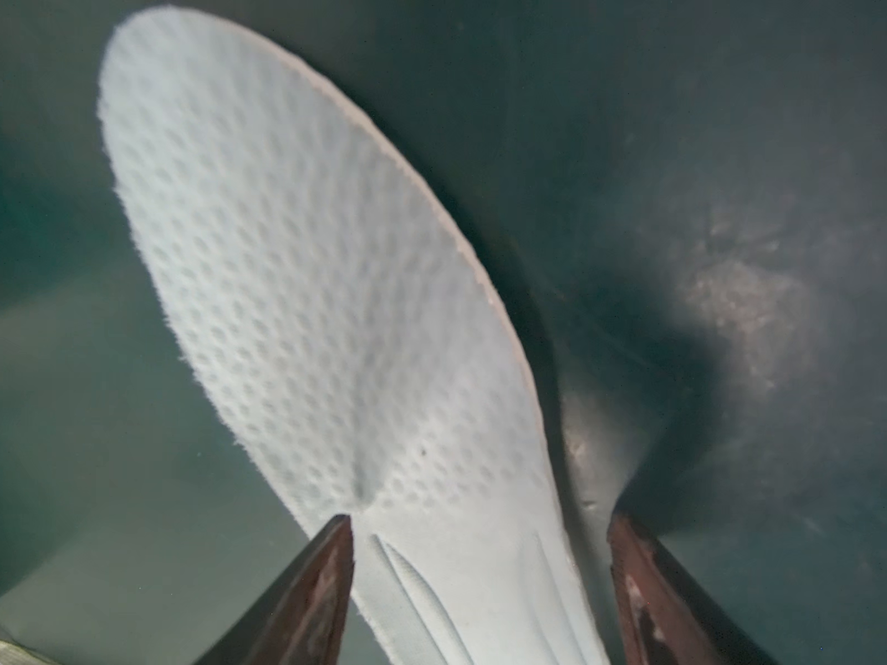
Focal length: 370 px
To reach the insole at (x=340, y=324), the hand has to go left.
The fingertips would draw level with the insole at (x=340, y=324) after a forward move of 1.7 cm.
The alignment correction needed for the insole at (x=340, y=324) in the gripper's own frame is 3.1 cm to the left and 4.9 cm up.
